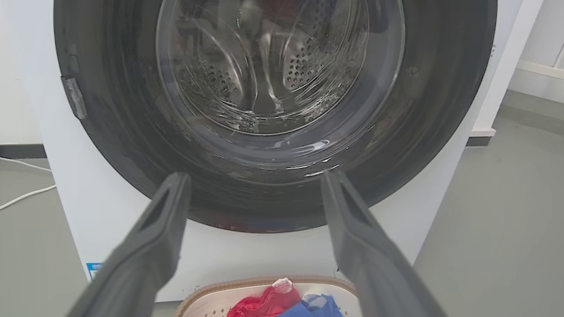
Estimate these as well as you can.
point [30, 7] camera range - 0.33 m.
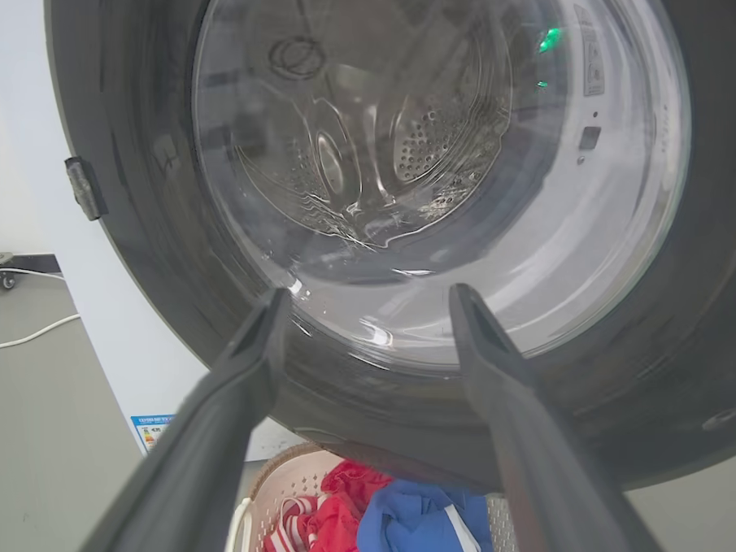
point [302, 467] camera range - 0.47 m.
